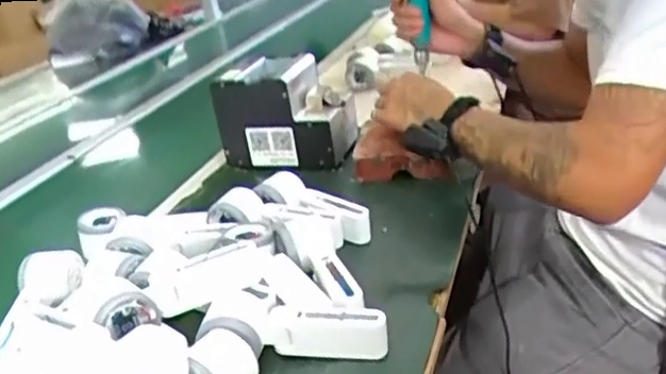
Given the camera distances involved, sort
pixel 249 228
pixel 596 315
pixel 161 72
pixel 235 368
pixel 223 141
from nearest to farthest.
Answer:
pixel 235 368, pixel 249 228, pixel 596 315, pixel 223 141, pixel 161 72

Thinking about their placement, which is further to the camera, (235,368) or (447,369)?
(447,369)

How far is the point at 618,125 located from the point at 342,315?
0.300 metres

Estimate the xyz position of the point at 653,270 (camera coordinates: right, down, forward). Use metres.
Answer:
(0.392, 0.102, 0.774)

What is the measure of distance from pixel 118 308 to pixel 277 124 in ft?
1.543

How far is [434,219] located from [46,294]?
0.473 metres

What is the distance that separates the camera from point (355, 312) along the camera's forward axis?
0.561 metres

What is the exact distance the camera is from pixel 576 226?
819 mm

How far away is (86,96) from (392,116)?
6.135ft

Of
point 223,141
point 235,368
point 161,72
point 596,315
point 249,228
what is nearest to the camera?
point 235,368

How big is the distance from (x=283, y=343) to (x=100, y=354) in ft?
0.531

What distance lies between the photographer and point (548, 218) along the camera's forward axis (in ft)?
3.009

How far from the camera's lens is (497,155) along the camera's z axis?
688 millimetres

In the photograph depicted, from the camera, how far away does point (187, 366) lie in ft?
1.683

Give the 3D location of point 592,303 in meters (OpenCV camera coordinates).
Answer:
(0.329, 0.148, 0.804)

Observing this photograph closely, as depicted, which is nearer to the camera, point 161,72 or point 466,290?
point 466,290

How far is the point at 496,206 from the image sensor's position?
978 mm

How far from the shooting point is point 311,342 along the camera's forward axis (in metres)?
0.570

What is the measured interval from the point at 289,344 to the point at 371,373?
7.8 centimetres

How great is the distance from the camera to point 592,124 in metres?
0.566

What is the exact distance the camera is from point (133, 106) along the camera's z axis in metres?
2.480

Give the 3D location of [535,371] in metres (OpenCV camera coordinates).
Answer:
(0.256, 0.234, 0.801)

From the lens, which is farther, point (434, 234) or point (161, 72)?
point (161, 72)
